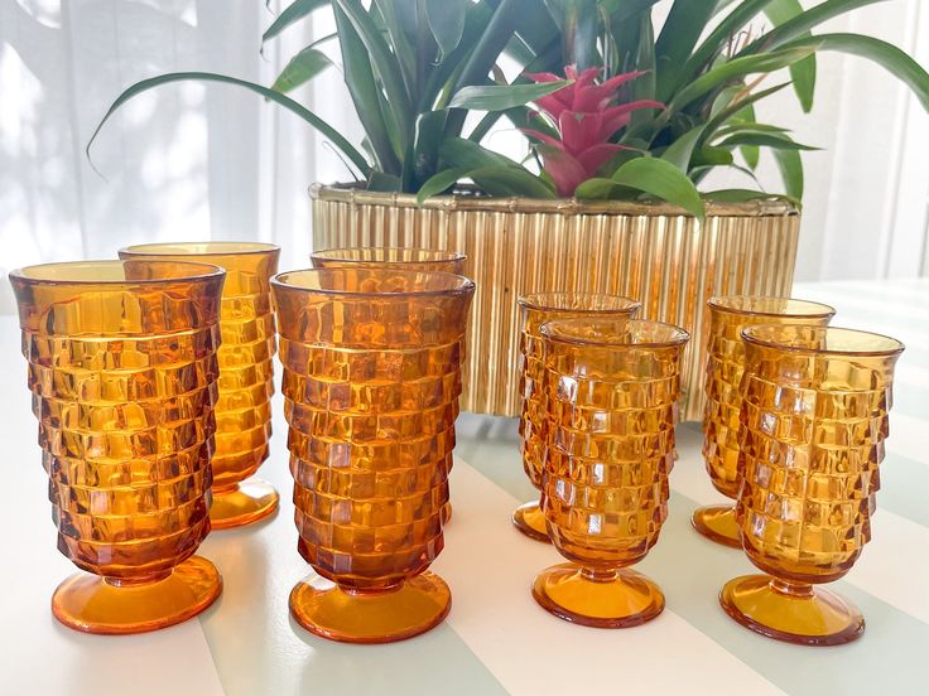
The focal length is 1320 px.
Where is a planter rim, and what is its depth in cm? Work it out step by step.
Location: (540, 203)
Edge pixels: (309, 196), (798, 211)
Apparent size = sqrt((798 - 309)^2 + (211 - 196)^2) = 489 px
Real size ≈ 28.4 cm
Distance = focal length * real size / apparent size = 1320 * 28.4 / 489 = 76.7 cm
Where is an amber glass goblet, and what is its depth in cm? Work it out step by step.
Location: (370, 443)
Edge pixels: (370, 642), (372, 269)
Apparent size = sqrt((372 - 370)^2 + (642 - 269)^2) = 373 px
Real size ≈ 15.5 cm
Distance = focal length * real size / apparent size = 1320 * 15.5 / 373 = 54.9 cm
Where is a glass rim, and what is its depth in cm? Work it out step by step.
Location: (198, 274)
Edge pixels: (9, 274), (224, 271)
Apparent size = sqrt((224 - 9)^2 + (274 - 271)^2) = 215 px
Real size ≈ 9.3 cm
Distance = focal length * real size / apparent size = 1320 * 9.3 / 215 = 57.1 cm
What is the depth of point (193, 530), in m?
0.564
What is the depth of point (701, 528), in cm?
66.1
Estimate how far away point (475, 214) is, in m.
0.769
